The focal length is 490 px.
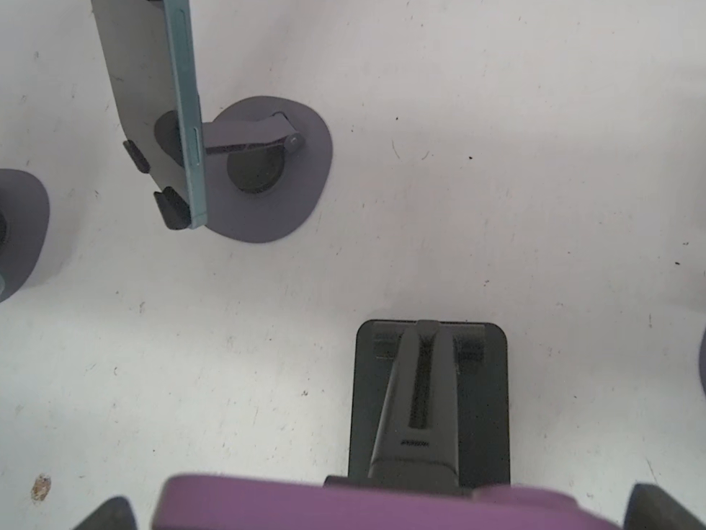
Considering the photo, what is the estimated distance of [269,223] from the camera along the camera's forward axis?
0.262 meters

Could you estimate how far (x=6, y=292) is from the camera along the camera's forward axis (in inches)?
11.13

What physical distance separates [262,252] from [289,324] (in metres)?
0.040

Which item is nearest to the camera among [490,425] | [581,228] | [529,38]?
[490,425]

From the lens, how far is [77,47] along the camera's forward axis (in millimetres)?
327

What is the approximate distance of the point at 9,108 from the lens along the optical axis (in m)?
0.322

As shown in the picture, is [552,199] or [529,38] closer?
[552,199]

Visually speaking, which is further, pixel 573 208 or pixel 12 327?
pixel 12 327

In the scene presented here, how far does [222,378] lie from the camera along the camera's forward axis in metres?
0.245

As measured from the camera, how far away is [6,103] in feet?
1.062

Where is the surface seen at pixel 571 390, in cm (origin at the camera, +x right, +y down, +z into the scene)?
(9.8, 5.2, 21.4)

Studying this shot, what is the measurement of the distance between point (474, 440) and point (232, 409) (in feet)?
0.378

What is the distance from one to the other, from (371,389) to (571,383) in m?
0.089

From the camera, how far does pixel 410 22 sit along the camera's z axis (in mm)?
283

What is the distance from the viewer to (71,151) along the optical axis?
0.992 feet

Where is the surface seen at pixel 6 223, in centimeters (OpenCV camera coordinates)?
(-20.6, -2.3, 29.4)

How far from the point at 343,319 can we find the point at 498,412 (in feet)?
0.269
